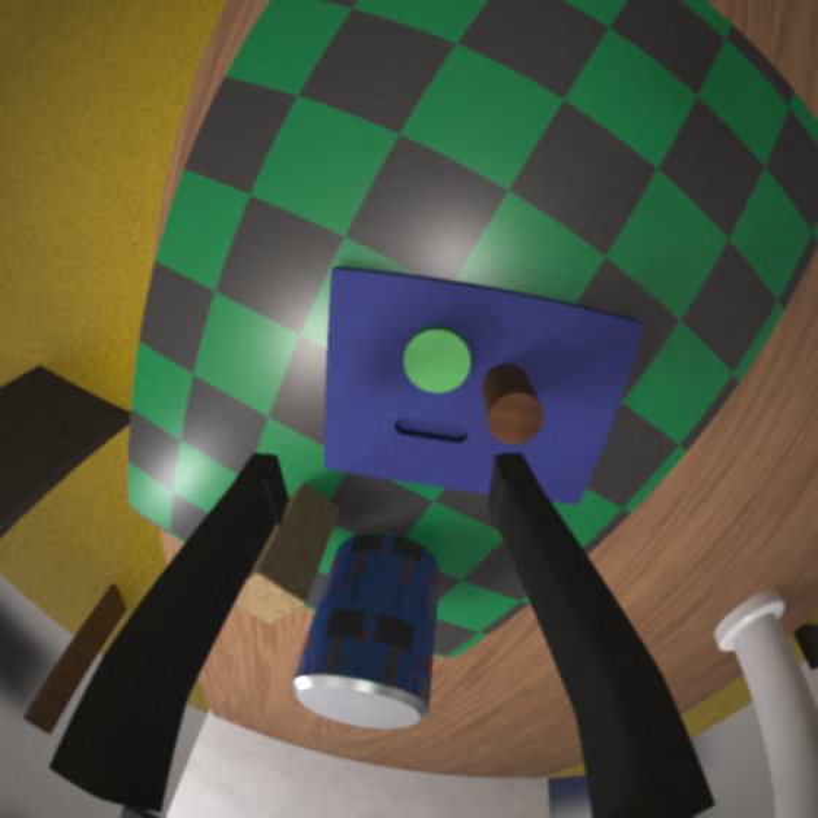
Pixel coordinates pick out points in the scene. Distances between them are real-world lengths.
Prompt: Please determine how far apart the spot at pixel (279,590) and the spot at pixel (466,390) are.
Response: 134 millimetres

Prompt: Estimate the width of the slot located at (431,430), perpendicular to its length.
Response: 10 millimetres

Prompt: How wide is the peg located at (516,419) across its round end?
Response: 23 millimetres

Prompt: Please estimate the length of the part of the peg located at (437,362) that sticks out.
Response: 9 millimetres

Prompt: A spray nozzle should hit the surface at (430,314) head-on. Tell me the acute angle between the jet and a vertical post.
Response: 0°

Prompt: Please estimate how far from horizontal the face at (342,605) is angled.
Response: 90°

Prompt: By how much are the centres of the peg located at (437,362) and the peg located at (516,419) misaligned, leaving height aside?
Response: 36 millimetres

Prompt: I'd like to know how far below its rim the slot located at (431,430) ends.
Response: 7 millimetres

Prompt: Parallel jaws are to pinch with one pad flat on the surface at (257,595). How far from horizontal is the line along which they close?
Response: 90°

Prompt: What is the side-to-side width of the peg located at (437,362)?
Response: 29 millimetres

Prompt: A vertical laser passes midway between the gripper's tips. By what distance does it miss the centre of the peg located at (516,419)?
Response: 49 millimetres

